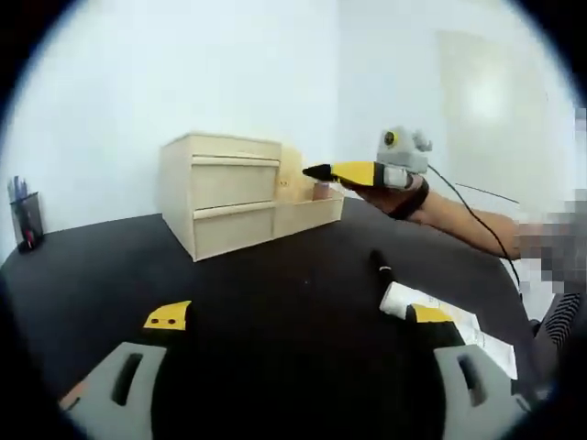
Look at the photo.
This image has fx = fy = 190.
The segment joining pixel (274, 203) and the slim dark tube at pixel (379, 264) has a length of 170 millimetres.
Of the small pinkish bottle at pixel (321, 191) and the white cosmetic bottle at pixel (404, 298), the one nearer the lens is the white cosmetic bottle.
The distance from the camera to the slim dark tube at pixel (379, 264) is 235 millimetres.
The distance between the lens and the black tabletop at pixel (275, 312) is 145 millimetres.
For pixel (280, 339) versus pixel (274, 203), closer to the camera is pixel (280, 339).
From the viewpoint of this photo, pixel (424, 146) is 226 millimetres away.
Pixel (336, 250) appears at a camera distance of 276 millimetres.
